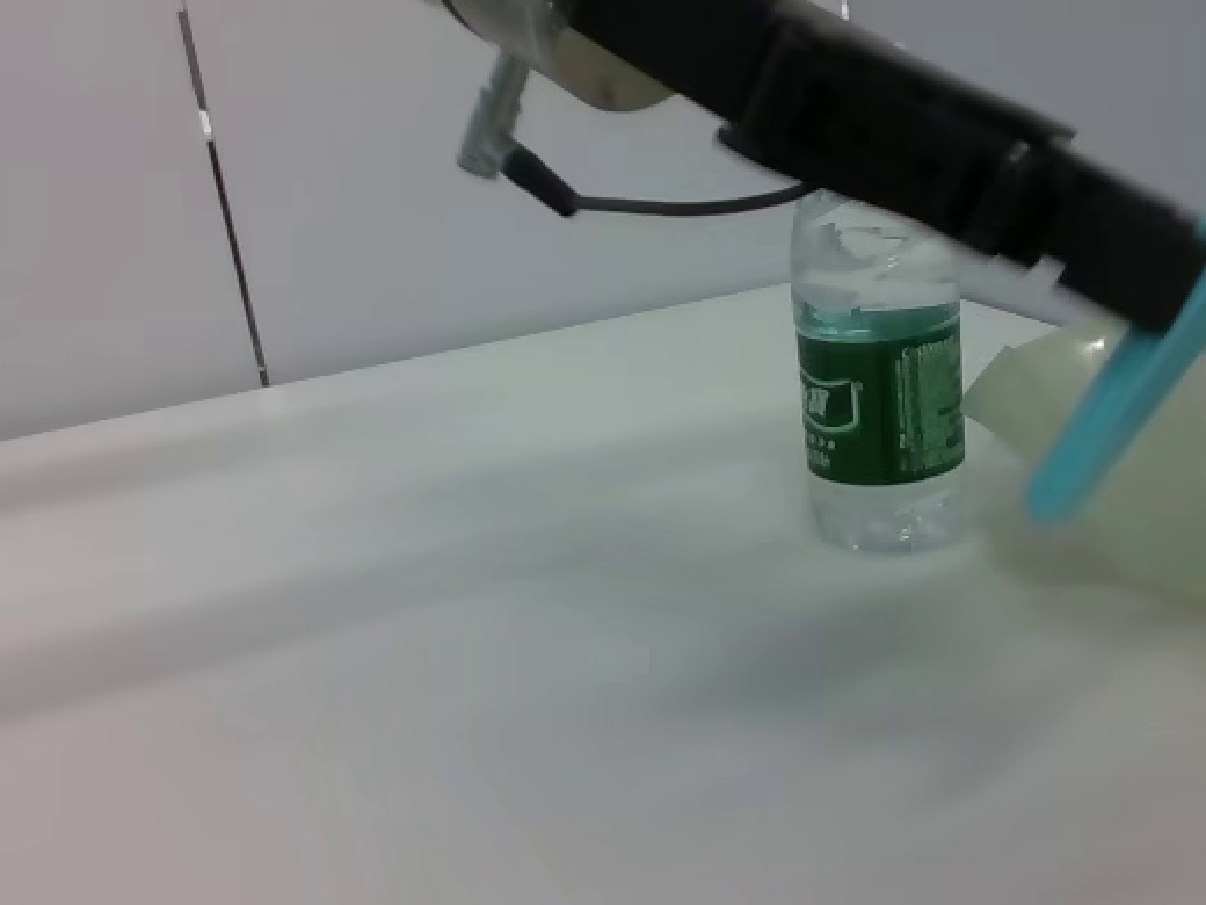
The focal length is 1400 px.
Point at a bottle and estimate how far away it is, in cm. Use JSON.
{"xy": [873, 279], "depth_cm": 47.5}
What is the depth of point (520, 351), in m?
0.85
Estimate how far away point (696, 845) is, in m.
0.36
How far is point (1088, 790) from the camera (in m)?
0.37
